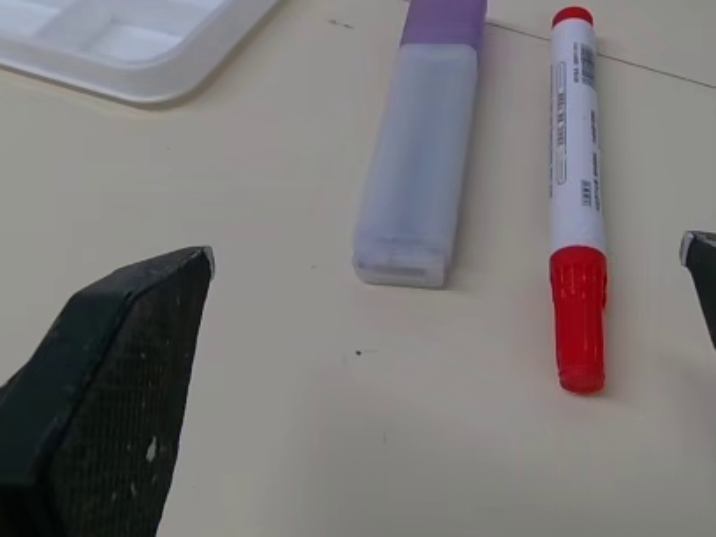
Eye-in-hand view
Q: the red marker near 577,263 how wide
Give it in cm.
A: 1.3 cm
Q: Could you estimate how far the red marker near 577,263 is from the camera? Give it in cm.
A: 16.5 cm
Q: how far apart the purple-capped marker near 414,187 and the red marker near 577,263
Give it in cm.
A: 4.9 cm
